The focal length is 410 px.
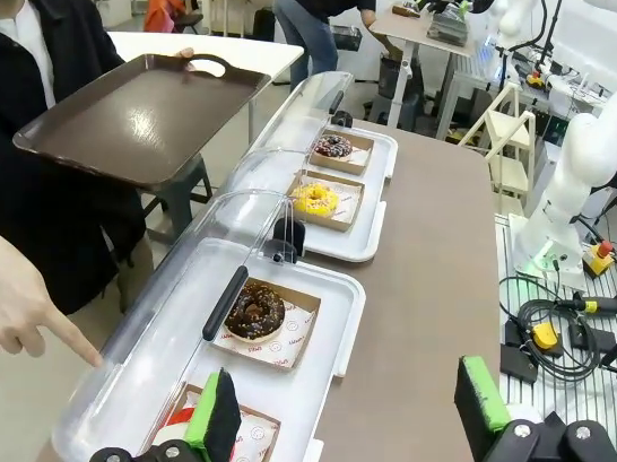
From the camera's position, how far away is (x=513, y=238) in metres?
1.028

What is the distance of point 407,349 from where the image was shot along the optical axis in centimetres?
60.0

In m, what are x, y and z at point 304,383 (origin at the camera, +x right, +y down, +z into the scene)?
(-0.006, 0.208, 0.533)

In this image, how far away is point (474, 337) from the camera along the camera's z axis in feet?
2.050

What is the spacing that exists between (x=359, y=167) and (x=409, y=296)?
34.0cm

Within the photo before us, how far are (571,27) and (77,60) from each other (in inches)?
112.23

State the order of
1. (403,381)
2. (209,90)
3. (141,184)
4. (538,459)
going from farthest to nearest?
1. (209,90)
2. (403,381)
3. (141,184)
4. (538,459)

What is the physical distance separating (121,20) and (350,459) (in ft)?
18.424

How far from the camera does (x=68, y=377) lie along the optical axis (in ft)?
4.385

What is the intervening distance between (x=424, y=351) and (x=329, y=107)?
1.569ft

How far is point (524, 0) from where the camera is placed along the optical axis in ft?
5.867

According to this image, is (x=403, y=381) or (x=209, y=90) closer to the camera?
(x=403, y=381)

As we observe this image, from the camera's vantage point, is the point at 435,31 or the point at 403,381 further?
the point at 435,31

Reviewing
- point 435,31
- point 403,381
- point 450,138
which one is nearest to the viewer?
point 403,381

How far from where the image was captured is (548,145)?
6.919ft

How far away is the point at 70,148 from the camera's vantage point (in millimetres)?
490

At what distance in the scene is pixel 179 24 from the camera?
363.5 centimetres

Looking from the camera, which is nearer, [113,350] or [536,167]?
[113,350]

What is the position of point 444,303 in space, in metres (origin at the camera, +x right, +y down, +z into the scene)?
(0.235, 0.123, 0.672)

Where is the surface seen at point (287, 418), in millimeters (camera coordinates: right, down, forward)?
(-28, 243, 494)

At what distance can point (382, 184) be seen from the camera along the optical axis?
2.833 feet

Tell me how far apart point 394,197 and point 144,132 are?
0.538m

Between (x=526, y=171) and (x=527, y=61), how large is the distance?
0.808m
